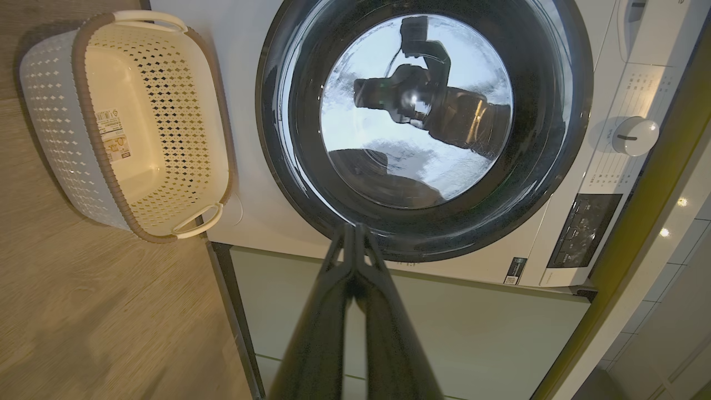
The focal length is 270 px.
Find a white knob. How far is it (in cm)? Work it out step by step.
Pixel: (635, 135)
Edge pixels: (629, 155), (641, 117)
Span in the image = √((641 − 629)² + (155 − 117)²) = 40 px
Actual span ≈ 5.4 cm
Depth = focal length × actual span ÷ span in the image = 270 × 5.4 ÷ 40 = 36.5 cm
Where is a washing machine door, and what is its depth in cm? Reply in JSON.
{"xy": [555, 144], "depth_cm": 37.1}
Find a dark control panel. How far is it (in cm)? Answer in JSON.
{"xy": [583, 228], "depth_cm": 43.4}
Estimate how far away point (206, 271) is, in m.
0.690
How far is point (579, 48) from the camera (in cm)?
32.4
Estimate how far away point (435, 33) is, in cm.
38.7
